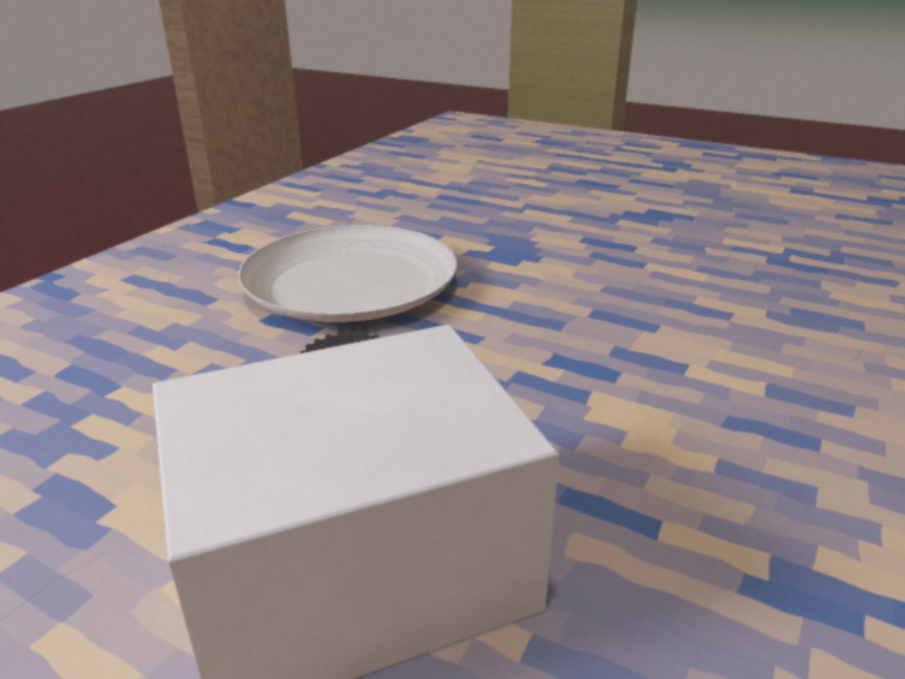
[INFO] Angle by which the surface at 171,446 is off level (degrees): 0 deg
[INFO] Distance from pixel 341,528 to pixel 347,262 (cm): 35.0 cm
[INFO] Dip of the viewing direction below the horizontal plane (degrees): 30 deg
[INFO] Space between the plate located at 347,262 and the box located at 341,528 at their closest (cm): 13.0 cm
